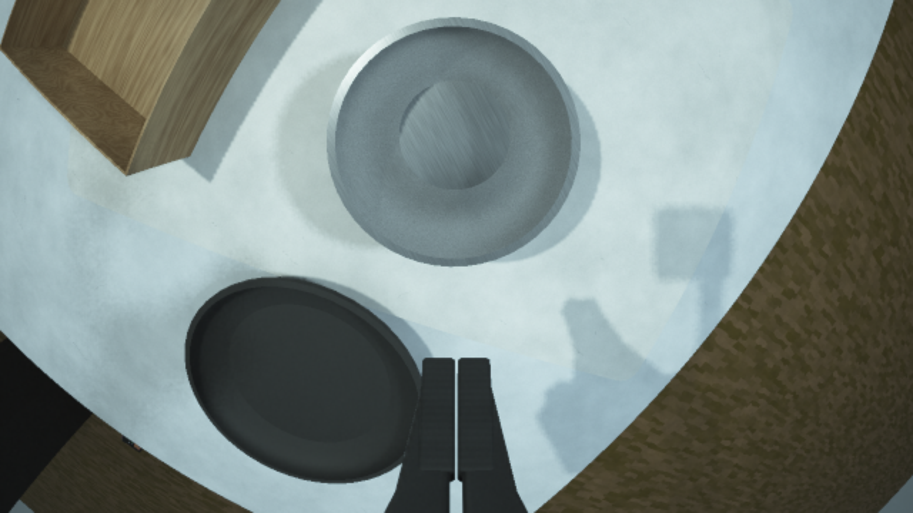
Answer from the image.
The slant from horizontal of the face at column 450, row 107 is 0 degrees.
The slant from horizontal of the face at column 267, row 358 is 0 degrees.
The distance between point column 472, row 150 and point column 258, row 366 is 24 centimeters.
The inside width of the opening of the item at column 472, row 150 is 11 centimeters.
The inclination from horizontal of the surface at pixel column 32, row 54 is 90 degrees.
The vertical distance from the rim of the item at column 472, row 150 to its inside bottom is 6 centimeters.
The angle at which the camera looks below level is 69 degrees.
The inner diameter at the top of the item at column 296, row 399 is 19 centimeters.
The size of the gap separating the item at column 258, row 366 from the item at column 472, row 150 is 7 centimeters.
